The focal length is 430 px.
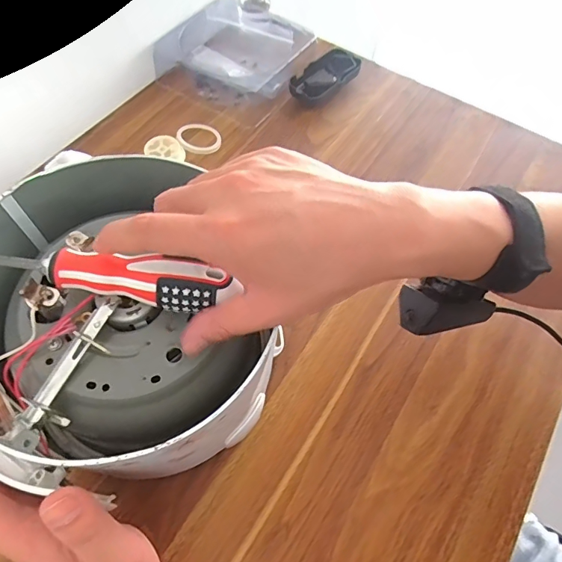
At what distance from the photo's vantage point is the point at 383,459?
1.195 feet

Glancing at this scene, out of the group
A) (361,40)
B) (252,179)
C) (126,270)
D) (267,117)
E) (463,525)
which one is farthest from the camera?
(361,40)

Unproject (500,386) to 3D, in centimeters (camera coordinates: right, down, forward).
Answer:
(20.6, 10.0, 40.5)

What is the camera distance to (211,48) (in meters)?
0.631

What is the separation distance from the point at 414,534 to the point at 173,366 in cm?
23.7

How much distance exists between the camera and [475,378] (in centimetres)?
40.7

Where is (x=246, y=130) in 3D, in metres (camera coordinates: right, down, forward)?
(-0.044, -0.195, 0.559)

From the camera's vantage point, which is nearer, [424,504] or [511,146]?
[424,504]

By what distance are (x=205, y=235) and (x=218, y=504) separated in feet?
0.784

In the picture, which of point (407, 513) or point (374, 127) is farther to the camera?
point (374, 127)

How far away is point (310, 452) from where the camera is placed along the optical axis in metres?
0.368

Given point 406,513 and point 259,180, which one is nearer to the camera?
point 259,180

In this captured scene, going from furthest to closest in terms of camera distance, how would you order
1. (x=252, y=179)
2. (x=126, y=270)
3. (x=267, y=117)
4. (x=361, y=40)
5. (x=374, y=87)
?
(x=361, y=40) > (x=374, y=87) > (x=267, y=117) > (x=126, y=270) > (x=252, y=179)

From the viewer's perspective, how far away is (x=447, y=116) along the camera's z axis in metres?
0.594

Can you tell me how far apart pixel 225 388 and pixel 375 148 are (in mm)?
409

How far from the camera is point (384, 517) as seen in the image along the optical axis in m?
0.343

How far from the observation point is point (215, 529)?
1.101 ft

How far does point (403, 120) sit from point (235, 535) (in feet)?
1.745

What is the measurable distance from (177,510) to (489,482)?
0.844ft

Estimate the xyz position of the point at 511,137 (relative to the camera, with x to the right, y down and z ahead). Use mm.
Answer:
(310, -192, 579)

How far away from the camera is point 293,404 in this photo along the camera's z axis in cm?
38.4

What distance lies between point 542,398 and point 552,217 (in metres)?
0.205

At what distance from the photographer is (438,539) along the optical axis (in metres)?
0.338
